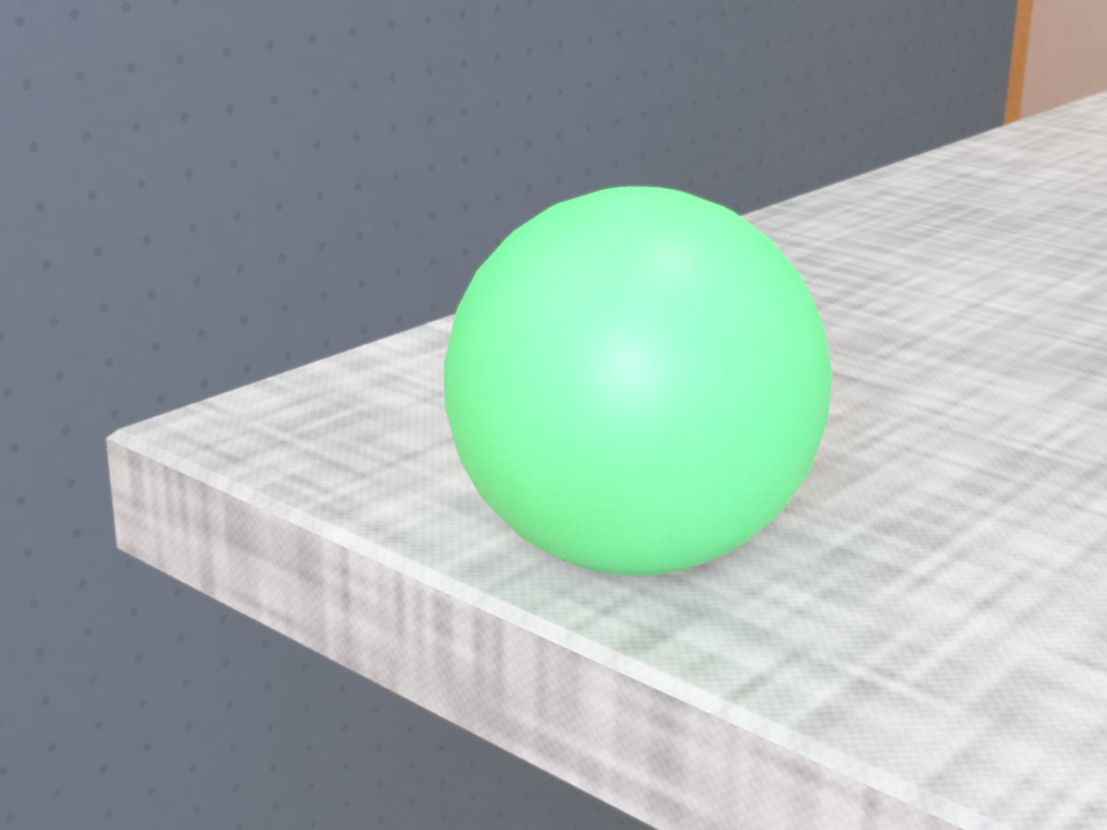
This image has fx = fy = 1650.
Q1. I'd like to know the distance between the ball at (637, 381) and the spot at pixel (543, 374). (Unit: inches)
A1. 0.6 inches

Q2. Would you say the spot at pixel (444, 19) is behind the spot at pixel (543, 374), depth-wise, from the camera's view? Write 1 for yes and 0 for no.
A2. 1

Q3. how much further is the spot at pixel (30, 607) than the ball at (637, 381) from the cam
(Unit: inches)
A3. 17.0 inches

Q4. How far does the camera sit from the spot at pixel (262, 410) in inches?
A4. 14.2 inches

